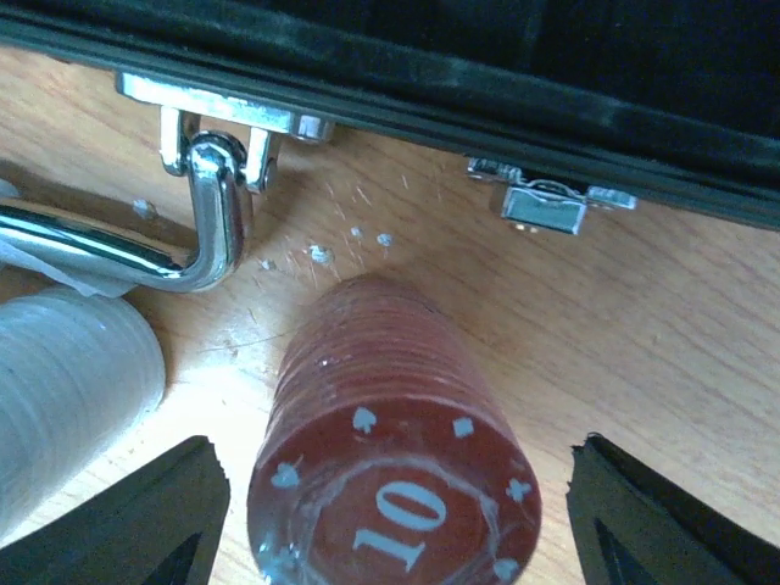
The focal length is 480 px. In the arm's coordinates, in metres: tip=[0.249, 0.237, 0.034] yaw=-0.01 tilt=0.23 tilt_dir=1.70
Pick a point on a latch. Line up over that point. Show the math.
Latch: pixel (549, 205)
Where the gripper would land: (396, 460)
Gap right in the image ≈ 0.024 m
Gap up in the image ≈ 0.051 m
Image right, in the arm's axes = (cos(yaw), sin(yaw)) = (cos(-0.01), sin(-0.01)) = (1.000, -0.010)
Image up, in the arm's axes = (-sin(yaw), cos(yaw)) = (0.010, 1.000)
Move = gap right × image right + gap up × image up = 0.024 × (1.000, -0.010) + 0.051 × (0.010, 1.000) = (0.025, 0.051) m
New position = tip + move = (0.249, 0.237) + (0.025, 0.051) = (0.274, 0.288) m
Distance to move = √(0.025² + 0.051²) = 0.057 m
Lined up before moving (within 0.02 m)? 0.057 ≥ 0.02, so no
